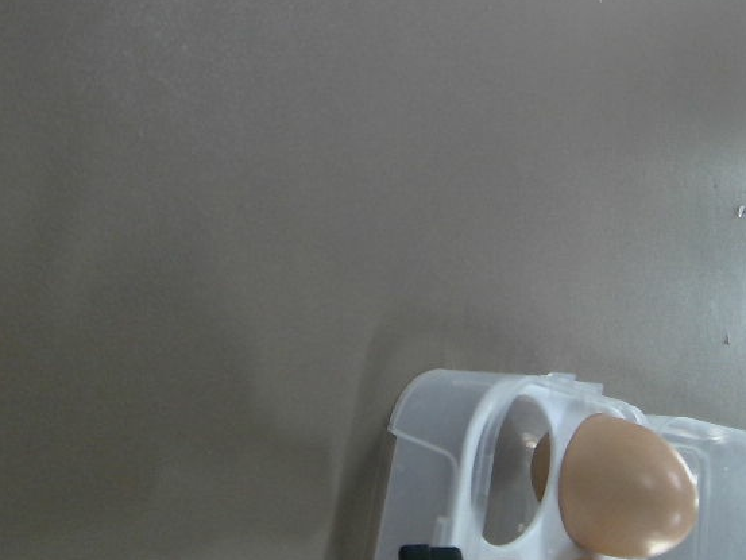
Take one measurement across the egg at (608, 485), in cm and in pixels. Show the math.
Real span ≈ 4.0 cm
Endpoints: (560, 475), (696, 506)
Span in pixels = √((696 − 560)² + (506 − 475)²) = 139 px
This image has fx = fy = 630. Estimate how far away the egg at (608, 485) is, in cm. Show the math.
Distance from the camera = focal length × real span ÷ span in pixels = 630 × 4.0 ÷ 139 = 18.1 cm
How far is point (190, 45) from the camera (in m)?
0.147
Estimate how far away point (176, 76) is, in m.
0.145
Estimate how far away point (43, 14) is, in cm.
12.5
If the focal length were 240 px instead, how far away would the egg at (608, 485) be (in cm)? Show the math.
Distance from the camera = focal length × real span ÷ span in pixels = 240 × 4.0 ÷ 139 = 6.9 cm
